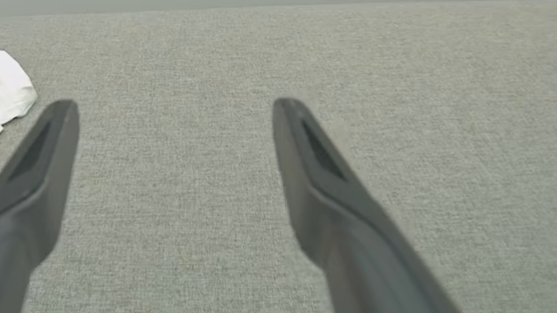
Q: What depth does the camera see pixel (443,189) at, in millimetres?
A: 299 millimetres
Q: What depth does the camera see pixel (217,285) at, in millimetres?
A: 244 millimetres
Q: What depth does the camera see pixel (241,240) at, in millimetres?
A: 262 millimetres
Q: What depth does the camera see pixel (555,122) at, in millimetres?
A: 349 millimetres
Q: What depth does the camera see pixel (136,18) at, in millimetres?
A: 433 millimetres
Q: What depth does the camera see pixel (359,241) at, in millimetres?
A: 80 millimetres
